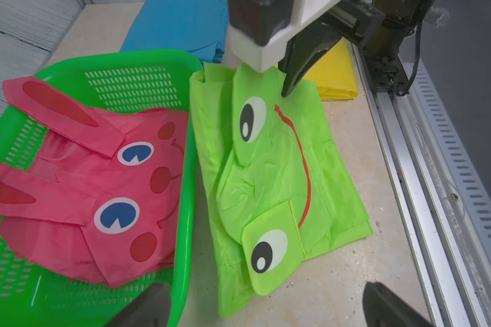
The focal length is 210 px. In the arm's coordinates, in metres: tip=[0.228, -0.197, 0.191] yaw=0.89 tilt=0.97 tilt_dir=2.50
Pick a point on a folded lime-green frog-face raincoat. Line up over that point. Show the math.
Folded lime-green frog-face raincoat: pixel (277, 180)
Where the gripper would land: (268, 290)
Offset right in the picture ≈ 0.013 m
Offset up in the picture ≈ 0.095 m
Picture right, in the arm's axes = (cos(yaw), sin(yaw)) = (cos(0.89), sin(0.89)) = (0.629, 0.777)
Picture up, in the arm's axes = (-sin(yaw), cos(yaw)) = (-0.777, 0.629)
Move = offset right × picture right + offset up × picture up = 0.013 × (0.629, 0.777) + 0.095 × (-0.777, 0.629) = (-0.066, 0.070) m
Target = tip + move = (0.228, -0.197) + (-0.066, 0.070) = (0.162, -0.127) m
Length of the move = √((-0.066)² + 0.070²) = 0.096 m
Lined up to begin with (within 0.02 m)? 0.096 ≥ 0.02, so no
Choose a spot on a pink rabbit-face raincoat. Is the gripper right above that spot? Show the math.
Pink rabbit-face raincoat: pixel (100, 193)
Where the gripper would land: (268, 290)
Offset right in the picture ≈ -0.224 m
Offset up in the picture ≈ 0.108 m
Picture right, in the arm's axes = (cos(yaw), sin(yaw)) = (cos(0.89), sin(0.89)) = (0.629, 0.777)
Picture up, in the arm's axes = (-sin(yaw), cos(yaw)) = (-0.777, 0.629)
Move = offset right × picture right + offset up × picture up = -0.224 × (0.629, 0.777) + 0.108 × (-0.777, 0.629) = (-0.225, -0.106) m
Target = tip + move = (0.228, -0.197) + (-0.225, -0.106) = (0.003, -0.303) m
Length of the move = √((-0.225)² + (-0.106)²) = 0.249 m
Lined up (within 0.02 m)? 0.249 ≥ 0.02, so no
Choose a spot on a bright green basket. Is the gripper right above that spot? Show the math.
Bright green basket: pixel (136, 54)
Where the gripper would land: (268, 290)
Offset right in the picture ≈ -0.190 m
Offset up in the picture ≈ 0.294 m
Picture right, in the arm's axes = (cos(yaw), sin(yaw)) = (cos(0.89), sin(0.89)) = (0.629, 0.777)
Picture up, in the arm's axes = (-sin(yaw), cos(yaw)) = (-0.777, 0.629)
Move = offset right × picture right + offset up × picture up = -0.190 × (0.629, 0.777) + 0.294 × (-0.777, 0.629) = (-0.348, 0.037) m
Target = tip + move = (0.228, -0.197) + (-0.348, 0.037) = (-0.120, -0.160) m
Length of the move = √((-0.348)² + 0.037²) = 0.350 m
Lined up (within 0.02 m)? 0.350 ≥ 0.02, so no
